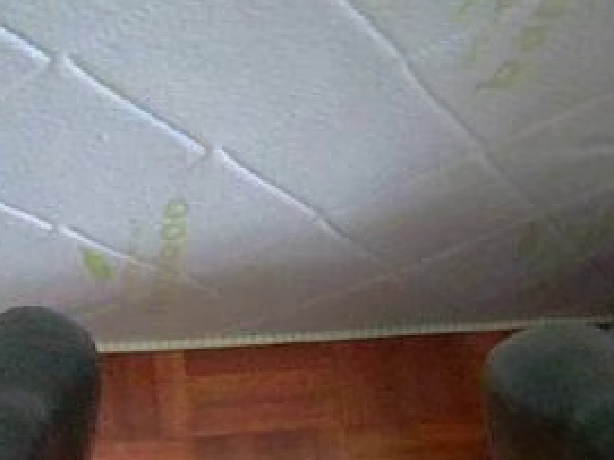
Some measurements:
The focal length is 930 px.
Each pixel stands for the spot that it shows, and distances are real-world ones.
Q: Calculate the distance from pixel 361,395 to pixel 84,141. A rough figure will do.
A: 42 centimeters
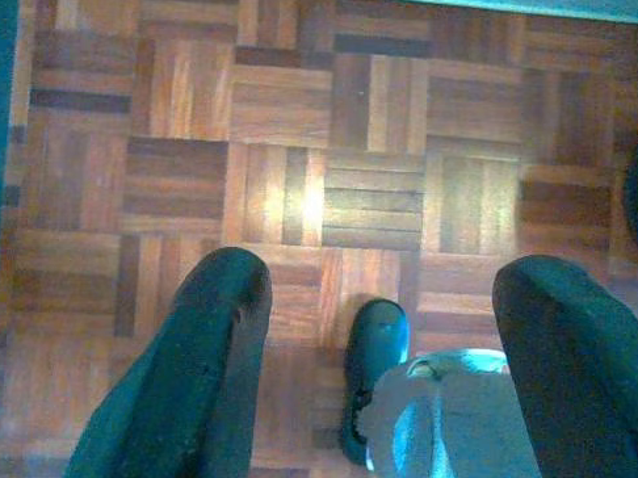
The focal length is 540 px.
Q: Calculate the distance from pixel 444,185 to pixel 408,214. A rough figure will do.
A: 6 centimeters
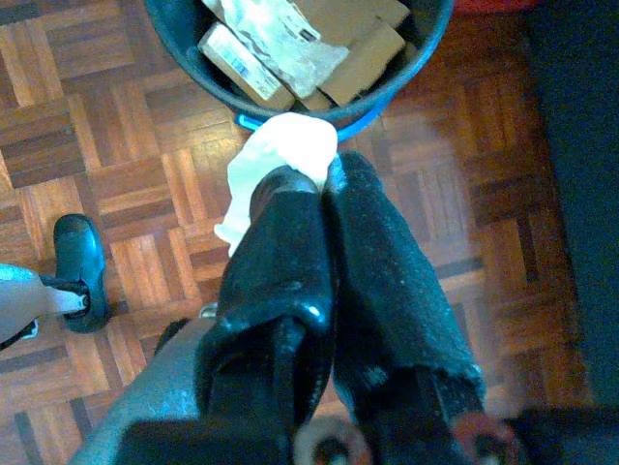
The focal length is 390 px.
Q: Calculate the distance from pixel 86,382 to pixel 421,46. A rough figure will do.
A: 72 centimeters
